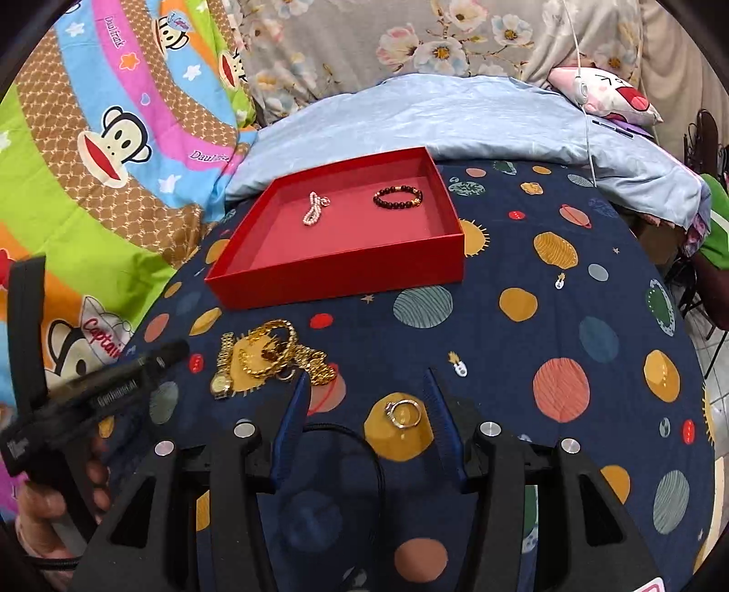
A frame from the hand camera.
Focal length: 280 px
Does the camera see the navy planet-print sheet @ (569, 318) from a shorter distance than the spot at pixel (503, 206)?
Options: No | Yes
Yes
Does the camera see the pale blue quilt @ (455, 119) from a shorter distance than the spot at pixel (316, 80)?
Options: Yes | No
Yes
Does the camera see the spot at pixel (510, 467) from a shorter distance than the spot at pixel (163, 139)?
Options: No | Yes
Yes
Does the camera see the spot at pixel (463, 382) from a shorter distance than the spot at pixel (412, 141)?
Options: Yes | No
Yes
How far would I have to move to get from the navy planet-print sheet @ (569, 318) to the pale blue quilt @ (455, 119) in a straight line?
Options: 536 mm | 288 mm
536 mm
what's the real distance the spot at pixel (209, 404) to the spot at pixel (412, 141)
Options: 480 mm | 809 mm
480 mm
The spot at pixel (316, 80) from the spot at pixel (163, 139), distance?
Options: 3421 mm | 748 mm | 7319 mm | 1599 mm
748 mm
